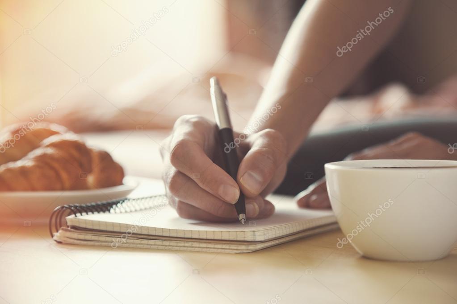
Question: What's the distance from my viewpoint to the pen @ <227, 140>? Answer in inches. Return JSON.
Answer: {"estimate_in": 23.2}

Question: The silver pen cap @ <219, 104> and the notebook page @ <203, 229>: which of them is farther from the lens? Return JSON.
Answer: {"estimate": "silver pen cap"}

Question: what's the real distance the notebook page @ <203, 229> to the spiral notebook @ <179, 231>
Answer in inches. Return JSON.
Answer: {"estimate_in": 0.7}

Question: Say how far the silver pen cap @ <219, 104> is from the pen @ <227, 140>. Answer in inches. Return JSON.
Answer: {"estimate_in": 1.6}

